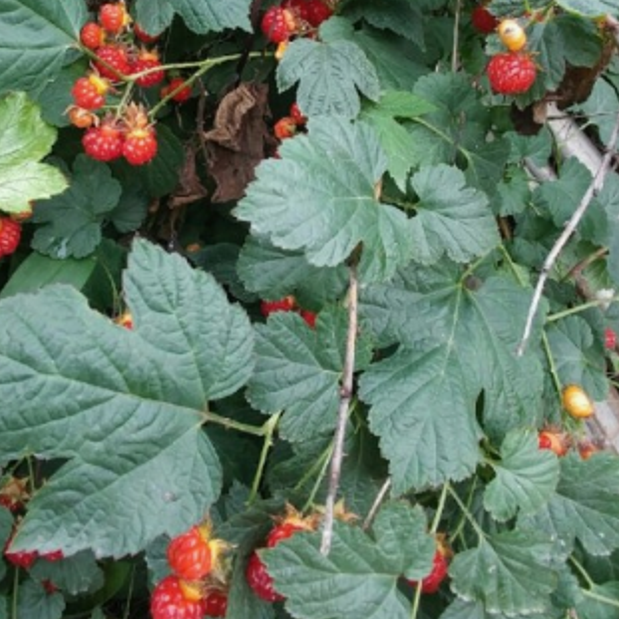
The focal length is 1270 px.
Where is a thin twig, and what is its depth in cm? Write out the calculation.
Location: (343, 407)
Edge pixels: (325, 554), (357, 261)
Apparent size = sqrt((357 - 325)^2 + (554 - 261)^2) = 295 px
Physical size ≈ 7.3 cm
Depth = focal length * physical size / apparent size = 1270 * 7.3 / 295 = 31.4 cm
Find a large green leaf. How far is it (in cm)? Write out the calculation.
Location: (106, 401)
Edge pixels: (18, 544), (217, 285)
Apparent size = sqrt((217 - 18)^2 + (544 - 285)^2) = 327 px
Physical size ≈ 7.7 cm
Depth = focal length * physical size / apparent size = 1270 * 7.7 / 327 = 29.9 cm
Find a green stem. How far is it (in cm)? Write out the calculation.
Location: (263, 456)
Edge pixels: (249, 504), (277, 412)
Apparent size = sqrt((277 - 249)^2 + (504 - 412)^2) = 96 px
Physical size ≈ 2.5 cm
Depth = focal length * physical size / apparent size = 1270 * 2.5 / 96 = 33.1 cm
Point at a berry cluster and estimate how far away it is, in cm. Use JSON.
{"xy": [190, 584], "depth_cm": 30.7}
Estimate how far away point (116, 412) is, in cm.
30.2
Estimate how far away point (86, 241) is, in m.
0.41
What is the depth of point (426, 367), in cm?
34.5
